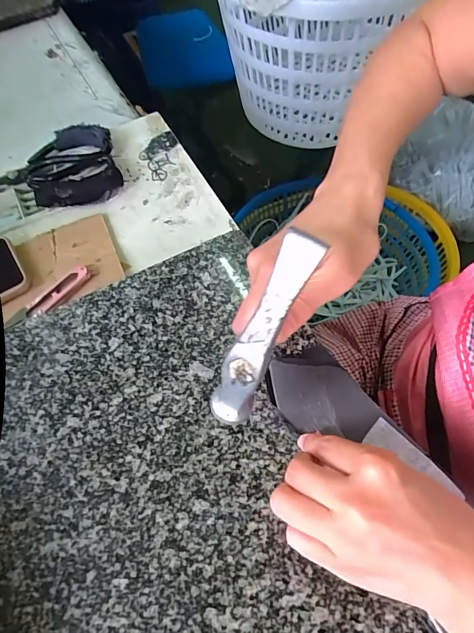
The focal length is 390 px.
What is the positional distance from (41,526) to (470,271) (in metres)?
0.363

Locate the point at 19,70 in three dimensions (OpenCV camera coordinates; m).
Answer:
(-0.361, -0.408, 0.645)

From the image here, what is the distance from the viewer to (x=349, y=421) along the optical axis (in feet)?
1.001

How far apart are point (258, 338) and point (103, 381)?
7.13 inches

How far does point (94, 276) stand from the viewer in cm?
40.1

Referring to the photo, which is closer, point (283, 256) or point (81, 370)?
point (283, 256)

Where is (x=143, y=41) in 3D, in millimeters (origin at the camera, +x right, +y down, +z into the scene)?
(-275, -811, 1147)

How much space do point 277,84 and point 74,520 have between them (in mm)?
779

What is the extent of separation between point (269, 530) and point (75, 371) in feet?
0.669

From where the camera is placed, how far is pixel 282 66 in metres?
0.696

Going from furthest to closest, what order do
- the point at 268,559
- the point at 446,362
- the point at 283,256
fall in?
1. the point at 446,362
2. the point at 268,559
3. the point at 283,256

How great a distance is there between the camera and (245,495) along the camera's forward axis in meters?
0.287

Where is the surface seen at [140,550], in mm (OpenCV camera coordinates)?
(-68, 164, 273)

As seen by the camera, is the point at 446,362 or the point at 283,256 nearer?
the point at 283,256

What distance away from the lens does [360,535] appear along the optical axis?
206 millimetres

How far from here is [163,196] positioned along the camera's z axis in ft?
1.497

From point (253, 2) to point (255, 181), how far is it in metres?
0.943

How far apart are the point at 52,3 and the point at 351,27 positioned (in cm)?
55.9

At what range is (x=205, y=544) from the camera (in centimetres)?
27.3

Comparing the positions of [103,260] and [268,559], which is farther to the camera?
[103,260]

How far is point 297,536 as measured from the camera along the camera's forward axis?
22.8 cm

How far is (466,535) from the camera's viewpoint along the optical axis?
8.29 inches

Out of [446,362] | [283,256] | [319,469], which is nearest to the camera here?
[283,256]
